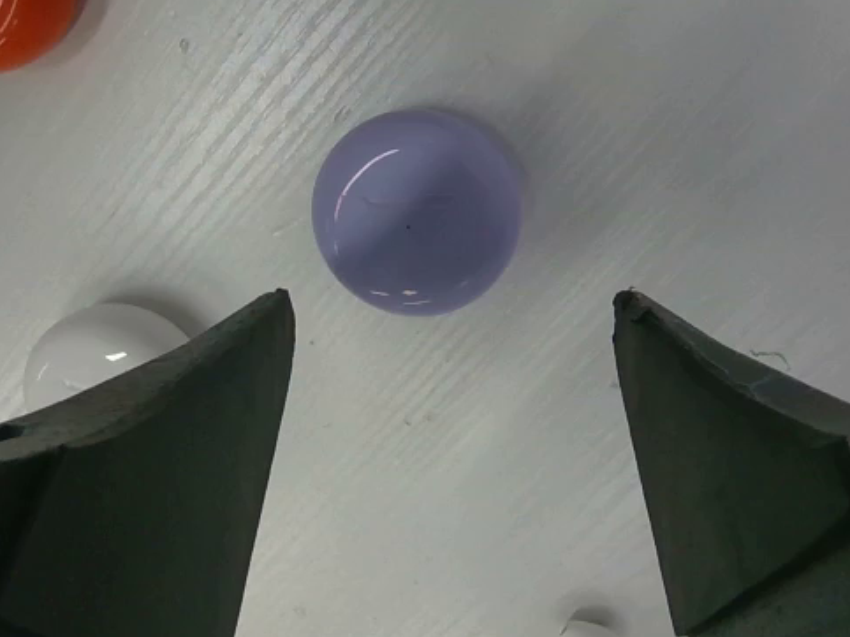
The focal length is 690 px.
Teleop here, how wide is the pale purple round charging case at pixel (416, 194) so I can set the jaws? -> 4.7 centimeters
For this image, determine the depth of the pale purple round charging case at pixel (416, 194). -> 15.2 centimeters
